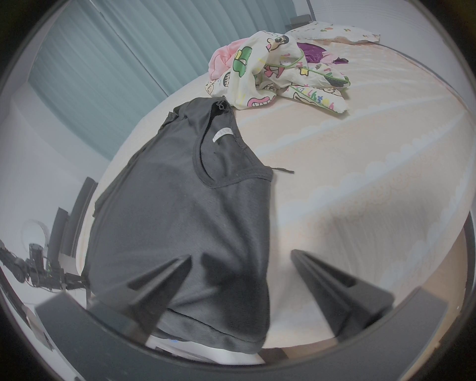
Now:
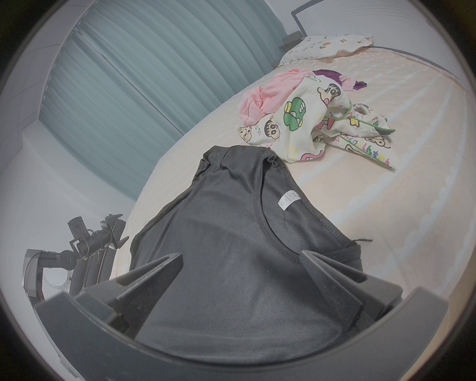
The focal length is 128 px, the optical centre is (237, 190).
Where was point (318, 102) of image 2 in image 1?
[263, 48]
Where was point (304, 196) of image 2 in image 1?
[239, 133]
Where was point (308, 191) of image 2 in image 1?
[244, 130]
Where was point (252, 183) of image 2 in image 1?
[201, 126]
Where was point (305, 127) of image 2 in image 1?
[248, 70]
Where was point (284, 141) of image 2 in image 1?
[232, 86]
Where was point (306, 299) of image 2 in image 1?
[208, 223]
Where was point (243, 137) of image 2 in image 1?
[207, 89]
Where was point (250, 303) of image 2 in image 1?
[165, 227]
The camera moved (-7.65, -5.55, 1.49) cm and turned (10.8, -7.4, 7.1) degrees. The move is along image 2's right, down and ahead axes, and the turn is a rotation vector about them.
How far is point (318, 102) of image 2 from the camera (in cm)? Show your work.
In image 1: (263, 48)
Lens distortion: too large to triangulate
Estimated depth: about 12.8 cm
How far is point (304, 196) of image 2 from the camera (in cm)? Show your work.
In image 1: (239, 133)
Lens distortion: too large to triangulate
Estimated depth: about 16.6 cm
